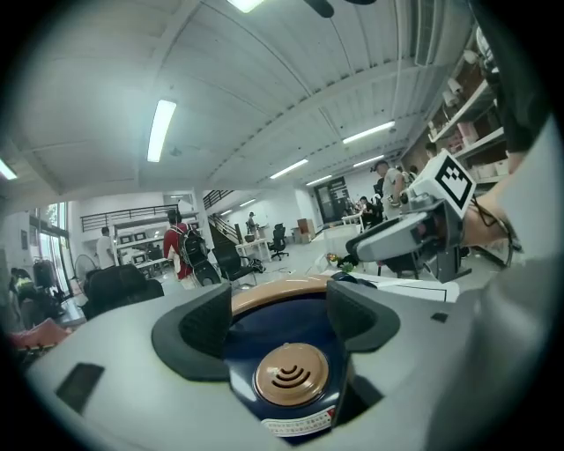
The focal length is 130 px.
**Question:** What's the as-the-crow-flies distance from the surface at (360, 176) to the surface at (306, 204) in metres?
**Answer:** 2.41m

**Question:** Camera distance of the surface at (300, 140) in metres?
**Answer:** 2.84m

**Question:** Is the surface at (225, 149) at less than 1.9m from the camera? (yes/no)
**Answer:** no

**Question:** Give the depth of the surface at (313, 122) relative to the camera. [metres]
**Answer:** 2.26m

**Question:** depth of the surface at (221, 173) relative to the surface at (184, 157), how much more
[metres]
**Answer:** 0.96m

